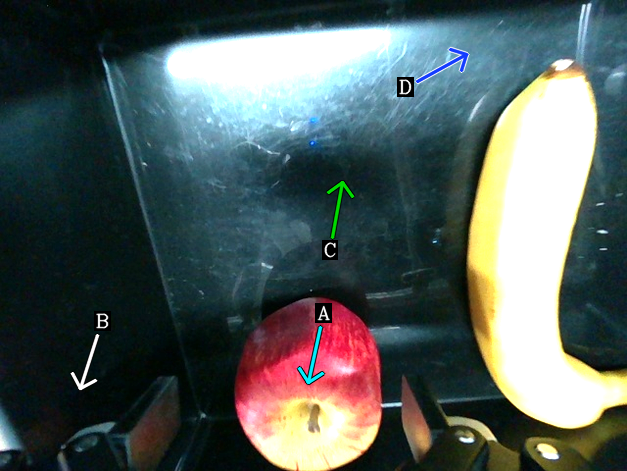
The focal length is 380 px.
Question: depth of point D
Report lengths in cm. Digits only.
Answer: 16.5

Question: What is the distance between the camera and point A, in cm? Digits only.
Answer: 15.2

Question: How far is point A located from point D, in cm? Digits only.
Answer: 15.5

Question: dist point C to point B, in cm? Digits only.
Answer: 13.7

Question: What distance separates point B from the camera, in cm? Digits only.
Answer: 14.0

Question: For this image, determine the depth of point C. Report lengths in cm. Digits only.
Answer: 18.5

